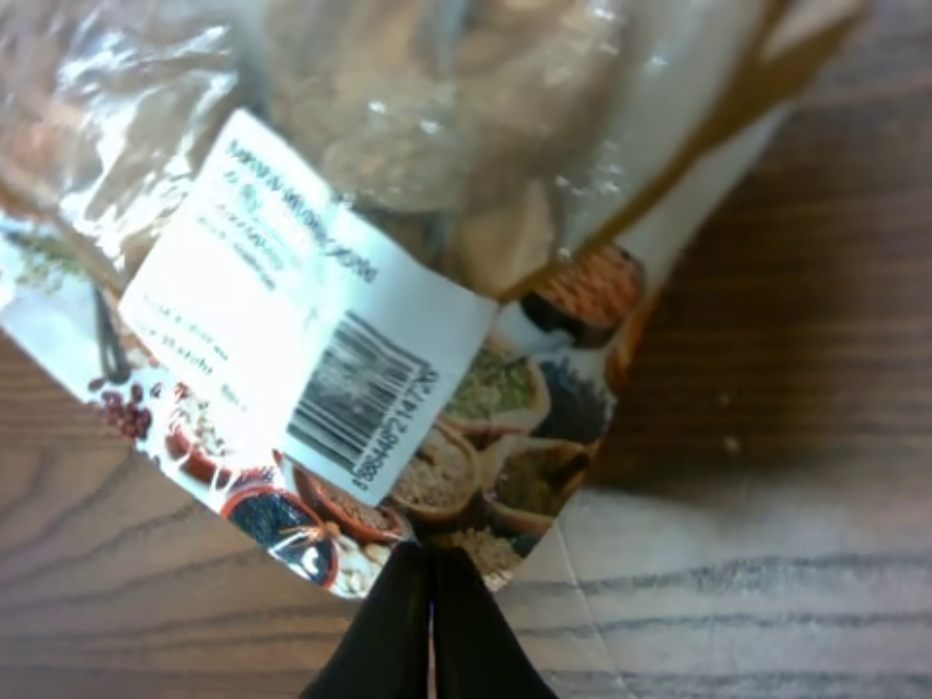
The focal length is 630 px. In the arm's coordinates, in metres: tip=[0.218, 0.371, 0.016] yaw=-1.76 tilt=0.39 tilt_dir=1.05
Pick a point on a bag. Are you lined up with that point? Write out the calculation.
Bag: at (348, 195)
Spot straight below the gripper: (486, 497)
Gap right in the picture ≈ -0.009 m
Gap up in the picture ≈ 0.056 m
Picture right, in the arm's axes = (cos(yaw), sin(yaw)) = (cos(-1.76), sin(-1.76)) = (-0.188, -0.982)
Picture up, in the arm's axes = (-sin(yaw), cos(yaw)) = (0.982, -0.188)
Move = gap right × picture right + gap up × picture up = -0.009 × (-0.188, -0.982) + 0.056 × (0.982, -0.188) = (0.057, -0.002) m
Target = tip + move = (0.218, 0.371) + (0.057, -0.002) = (0.275, 0.369) m
Length of the move = √(0.057² + (-0.002)²) = 0.057 m
Lined up (within 0.02 m)? 0.057 ≥ 0.02, so no
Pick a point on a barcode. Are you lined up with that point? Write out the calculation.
Barcode: at (360, 397)
Spot straight below the gripper: (486, 497)
Gap right in the picture ≈ -0.008 m
Gap up in the picture ≈ 0.031 m
Picture right, in the arm's axes = (cos(yaw), sin(yaw)) = (cos(-1.76), sin(-1.76)) = (-0.188, -0.982)
Picture up, in the arm's axes = (-sin(yaw), cos(yaw)) = (0.982, -0.188)
Move = gap right × picture right + gap up × picture up = -0.008 × (-0.188, -0.982) + 0.031 × (0.982, -0.188) = (0.032, 0.002) m
Target = tip + move = (0.218, 0.371) + (0.032, 0.002) = (0.250, 0.373) m
Length of the move = √(0.032² + 0.002²) = 0.032 m
Lined up (within 0.02 m)? 0.032 ≥ 0.02, so no
